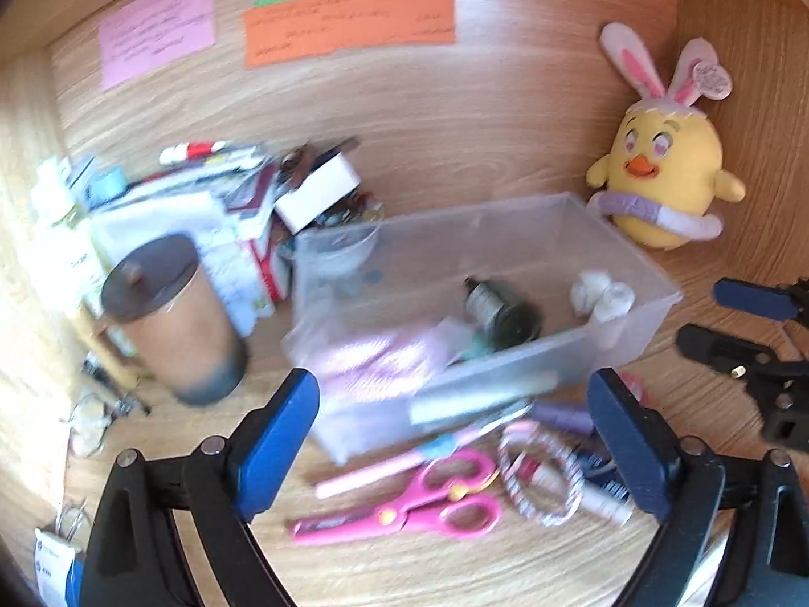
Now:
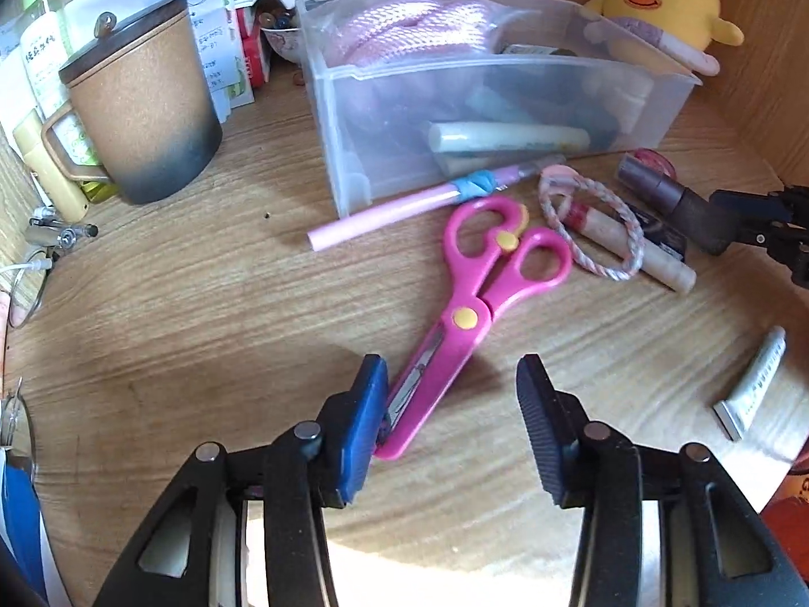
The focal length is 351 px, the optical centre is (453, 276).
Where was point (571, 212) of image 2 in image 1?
[522, 467]
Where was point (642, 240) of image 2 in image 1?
[580, 490]
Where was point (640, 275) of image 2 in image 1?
[579, 515]
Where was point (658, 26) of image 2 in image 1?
[656, 199]
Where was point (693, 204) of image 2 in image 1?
[647, 441]
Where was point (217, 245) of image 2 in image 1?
hidden
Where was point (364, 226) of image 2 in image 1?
[355, 477]
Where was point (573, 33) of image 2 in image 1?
[568, 229]
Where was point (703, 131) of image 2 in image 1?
[703, 304]
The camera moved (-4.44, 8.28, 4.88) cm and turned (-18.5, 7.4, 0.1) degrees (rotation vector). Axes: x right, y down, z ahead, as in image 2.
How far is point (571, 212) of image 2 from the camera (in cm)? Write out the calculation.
In image 1: (522, 467)
Lens distortion: too large to triangulate
Depth ~ 16.8 cm
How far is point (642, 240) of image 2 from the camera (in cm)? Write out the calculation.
In image 1: (580, 490)
Lens distortion: too large to triangulate
Depth ~ 15.4 cm
